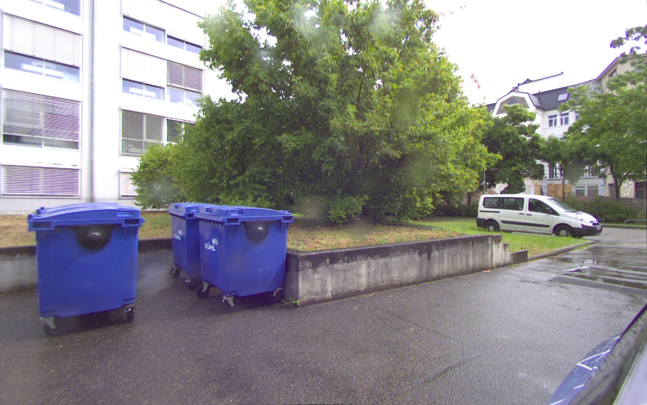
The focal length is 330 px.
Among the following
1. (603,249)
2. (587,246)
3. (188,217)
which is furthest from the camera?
(587,246)

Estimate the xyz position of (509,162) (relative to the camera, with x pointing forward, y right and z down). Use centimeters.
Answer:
(2959, 1681, -306)

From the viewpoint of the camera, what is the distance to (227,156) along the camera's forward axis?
9842 mm

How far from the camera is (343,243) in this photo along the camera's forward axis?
557 cm

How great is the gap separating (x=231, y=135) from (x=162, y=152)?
7.92 m

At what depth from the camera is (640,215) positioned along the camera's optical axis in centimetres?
2459

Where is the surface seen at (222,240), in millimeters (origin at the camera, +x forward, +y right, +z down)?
(4361, -1266, 523)

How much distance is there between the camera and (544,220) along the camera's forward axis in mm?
14540

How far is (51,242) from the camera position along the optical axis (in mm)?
3463

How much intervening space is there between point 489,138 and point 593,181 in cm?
3364

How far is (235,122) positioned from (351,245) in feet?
19.9

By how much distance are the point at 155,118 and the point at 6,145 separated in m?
6.22

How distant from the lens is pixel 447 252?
6636 mm

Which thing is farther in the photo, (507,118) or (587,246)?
(507,118)

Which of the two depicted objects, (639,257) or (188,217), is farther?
(639,257)

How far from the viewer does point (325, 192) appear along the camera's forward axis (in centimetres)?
897

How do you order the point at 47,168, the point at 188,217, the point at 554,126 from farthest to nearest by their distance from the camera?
the point at 554,126, the point at 47,168, the point at 188,217

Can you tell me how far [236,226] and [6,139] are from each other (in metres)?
16.0

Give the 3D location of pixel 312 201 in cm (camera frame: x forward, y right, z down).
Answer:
(927, -18, 8)

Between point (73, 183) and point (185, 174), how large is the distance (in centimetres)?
1005

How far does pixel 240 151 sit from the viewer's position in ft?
33.3

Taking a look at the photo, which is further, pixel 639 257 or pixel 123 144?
pixel 123 144

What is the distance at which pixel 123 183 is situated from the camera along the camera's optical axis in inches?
672
